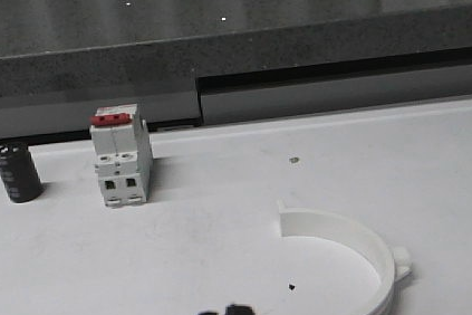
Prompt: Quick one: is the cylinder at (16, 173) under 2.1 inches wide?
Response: yes

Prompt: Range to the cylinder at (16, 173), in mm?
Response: 471

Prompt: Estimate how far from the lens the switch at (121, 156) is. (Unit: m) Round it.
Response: 0.45

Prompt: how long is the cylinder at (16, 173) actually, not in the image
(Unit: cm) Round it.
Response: 5

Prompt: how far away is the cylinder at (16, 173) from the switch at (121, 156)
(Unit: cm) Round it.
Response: 10

